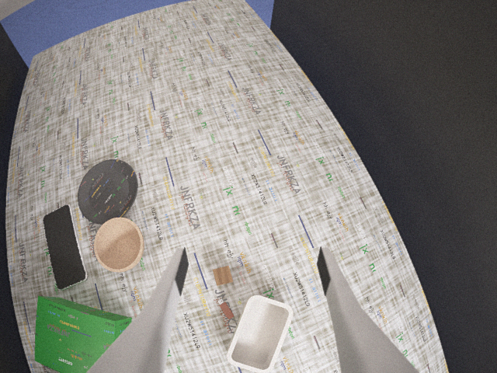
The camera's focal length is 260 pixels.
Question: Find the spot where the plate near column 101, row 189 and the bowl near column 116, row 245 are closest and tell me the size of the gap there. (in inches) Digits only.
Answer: 0.7

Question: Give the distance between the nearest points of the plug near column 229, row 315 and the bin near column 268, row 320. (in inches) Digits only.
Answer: 0.4

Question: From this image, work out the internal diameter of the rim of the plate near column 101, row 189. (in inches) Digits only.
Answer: 5.1

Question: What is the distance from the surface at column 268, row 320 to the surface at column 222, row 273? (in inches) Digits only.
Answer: 4.2

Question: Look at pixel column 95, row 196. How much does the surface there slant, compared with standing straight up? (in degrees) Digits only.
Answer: 90

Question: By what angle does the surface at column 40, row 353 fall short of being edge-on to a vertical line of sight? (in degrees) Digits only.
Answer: 90

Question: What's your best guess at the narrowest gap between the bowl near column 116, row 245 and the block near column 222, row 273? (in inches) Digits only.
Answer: 4.5

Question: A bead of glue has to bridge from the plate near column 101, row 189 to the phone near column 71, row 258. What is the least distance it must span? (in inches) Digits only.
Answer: 0.9

